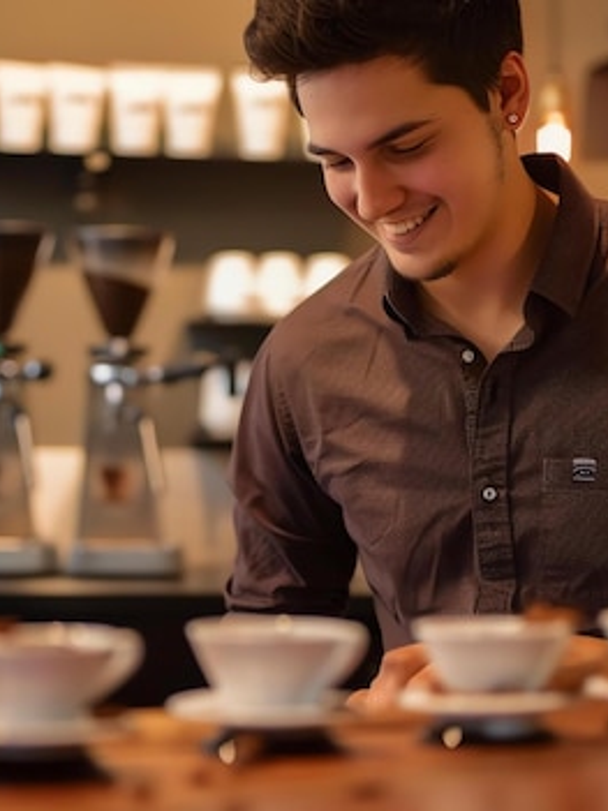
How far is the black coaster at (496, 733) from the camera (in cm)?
155.0
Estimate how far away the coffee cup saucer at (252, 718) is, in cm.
147.2
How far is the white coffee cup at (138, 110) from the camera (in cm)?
471.9
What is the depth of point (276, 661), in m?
1.475
